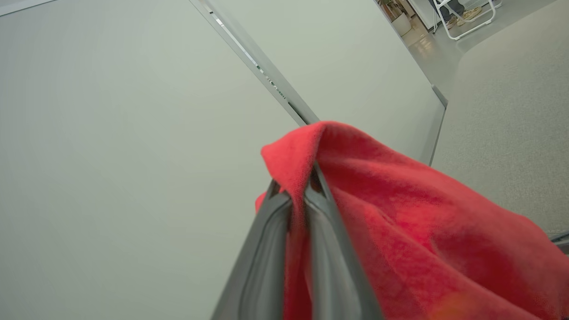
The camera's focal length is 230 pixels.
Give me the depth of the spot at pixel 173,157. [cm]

The spot at pixel 173,157 has a depth from the camera of 46.6 cm.

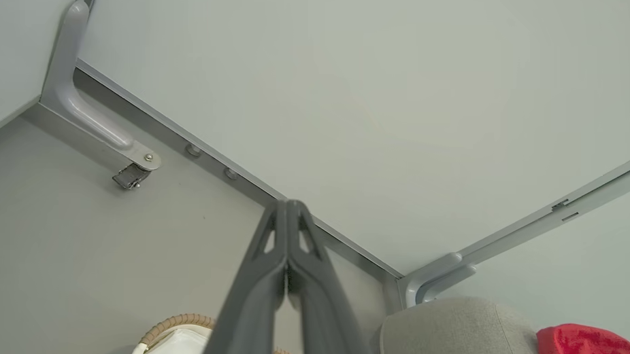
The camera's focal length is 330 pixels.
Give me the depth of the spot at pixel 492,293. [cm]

The spot at pixel 492,293 has a depth from the camera of 97.3 cm.

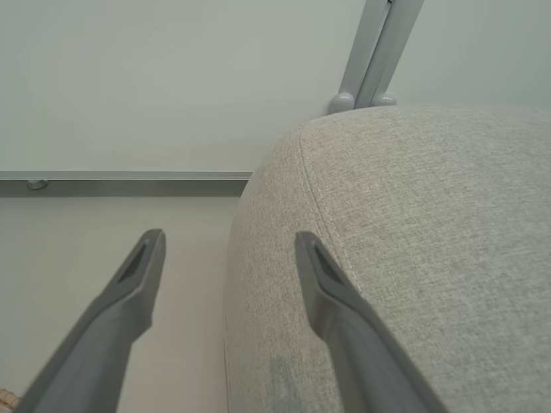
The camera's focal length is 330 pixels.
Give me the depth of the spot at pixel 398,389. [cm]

The spot at pixel 398,389 has a depth from the camera of 6.3 cm.

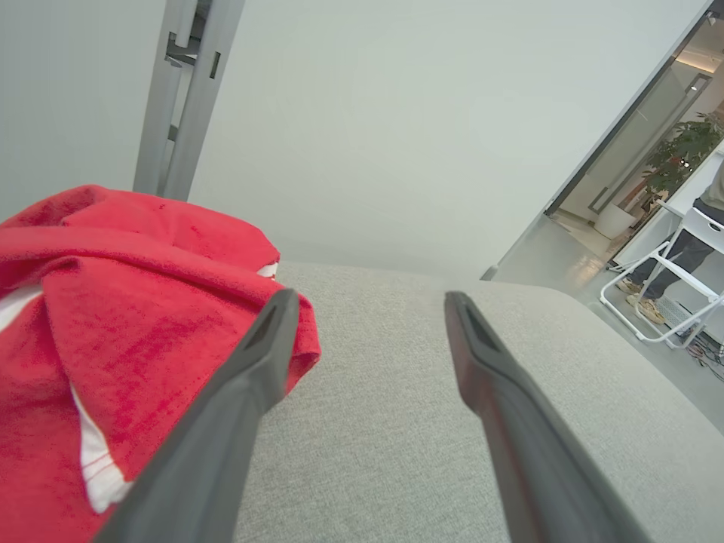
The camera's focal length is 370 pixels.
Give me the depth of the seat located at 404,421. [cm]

The seat located at 404,421 has a depth from the camera of 31.2 cm.

